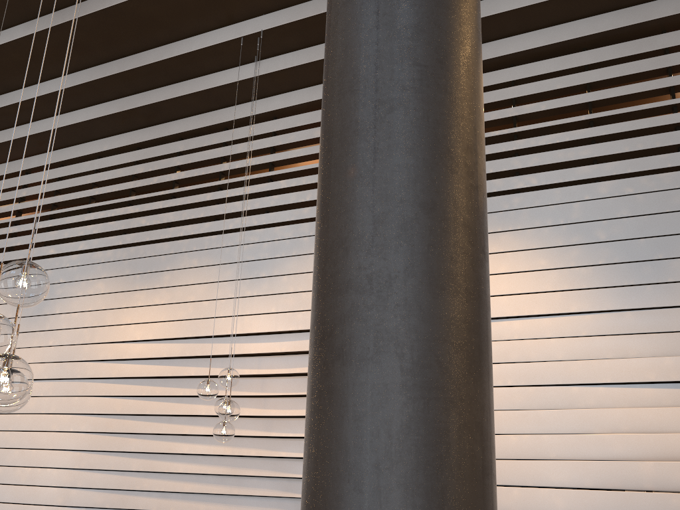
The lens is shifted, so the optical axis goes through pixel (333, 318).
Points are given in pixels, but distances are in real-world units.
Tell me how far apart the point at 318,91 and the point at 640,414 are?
410 cm

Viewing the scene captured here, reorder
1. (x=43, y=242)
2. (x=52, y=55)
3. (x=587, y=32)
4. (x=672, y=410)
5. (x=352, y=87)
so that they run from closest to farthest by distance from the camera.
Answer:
1. (x=352, y=87)
2. (x=672, y=410)
3. (x=587, y=32)
4. (x=52, y=55)
5. (x=43, y=242)

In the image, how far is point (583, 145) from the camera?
478 centimetres

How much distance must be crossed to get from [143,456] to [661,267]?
15.8ft

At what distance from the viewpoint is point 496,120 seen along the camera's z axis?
16.8ft

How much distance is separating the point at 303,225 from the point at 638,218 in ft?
9.15

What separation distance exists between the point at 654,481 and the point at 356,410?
3.16 meters

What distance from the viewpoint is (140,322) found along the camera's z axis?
5.91 meters

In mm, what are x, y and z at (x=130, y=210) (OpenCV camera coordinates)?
(-2209, -1179, 6381)

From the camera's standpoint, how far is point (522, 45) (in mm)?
5032

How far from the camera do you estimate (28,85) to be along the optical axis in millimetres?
6620

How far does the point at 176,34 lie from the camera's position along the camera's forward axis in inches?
227

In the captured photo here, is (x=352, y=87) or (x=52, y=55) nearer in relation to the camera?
(x=352, y=87)

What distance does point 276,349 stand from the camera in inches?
208

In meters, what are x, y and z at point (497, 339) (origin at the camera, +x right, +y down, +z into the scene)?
(1.27, 0.16, 4.54)

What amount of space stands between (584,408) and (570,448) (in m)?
0.36

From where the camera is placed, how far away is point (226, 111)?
6235 millimetres

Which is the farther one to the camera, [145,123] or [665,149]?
[145,123]

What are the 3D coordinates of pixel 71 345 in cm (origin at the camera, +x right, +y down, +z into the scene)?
(-276, 29, 618)

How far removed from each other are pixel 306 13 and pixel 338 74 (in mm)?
4541

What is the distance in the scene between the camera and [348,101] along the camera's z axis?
1227 millimetres

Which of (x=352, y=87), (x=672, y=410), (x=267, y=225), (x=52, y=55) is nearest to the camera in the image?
(x=352, y=87)

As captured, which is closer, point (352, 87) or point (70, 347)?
point (352, 87)
